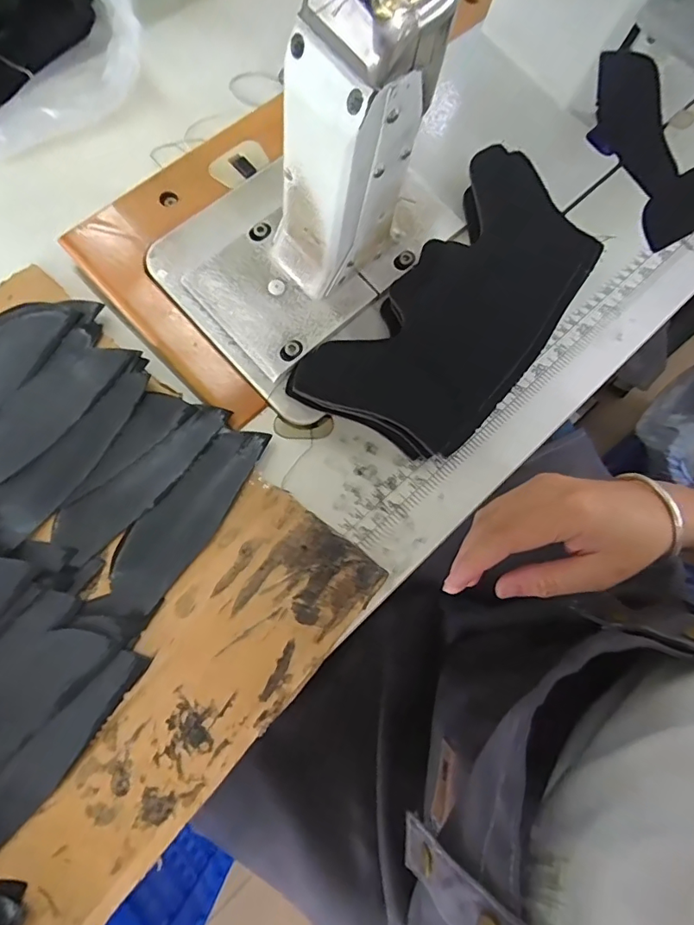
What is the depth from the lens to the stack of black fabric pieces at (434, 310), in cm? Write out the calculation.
Edges: (526, 155), (311, 408)
True size parallel to the image plane ≈ 23.7 cm
Apparent size = √((526 - 311)² + (408 - 155)²) = 332 px
Focal length ≈ 490 px
Distance from the camera = focal length × true size / apparent size = 490 × 23.7 / 332 = 35.0 cm
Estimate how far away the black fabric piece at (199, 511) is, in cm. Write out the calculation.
Edges: (253, 433), (116, 601)
True size parallel to the image plane ≈ 13.9 cm
Apparent size = √((253 - 116)² + (601 - 433)²) = 217 px
Distance from the camera = focal length × true size / apparent size = 490 × 13.9 / 217 = 31.4 cm
